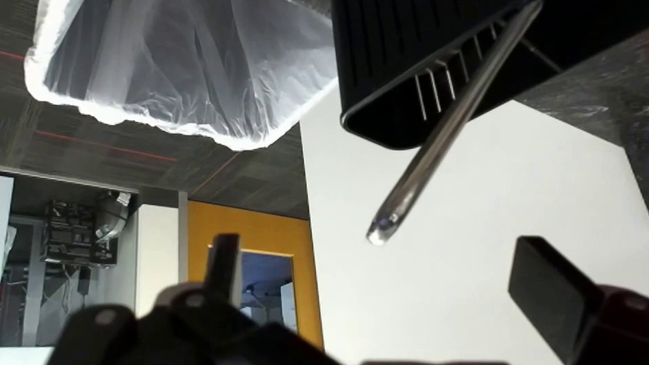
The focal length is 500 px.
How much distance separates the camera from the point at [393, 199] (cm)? 18.9 cm
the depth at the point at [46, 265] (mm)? 2769 mm
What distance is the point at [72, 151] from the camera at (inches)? 87.5 in
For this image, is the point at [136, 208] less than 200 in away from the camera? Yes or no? yes
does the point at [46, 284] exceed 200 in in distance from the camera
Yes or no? no
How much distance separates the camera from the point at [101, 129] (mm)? 2096 mm
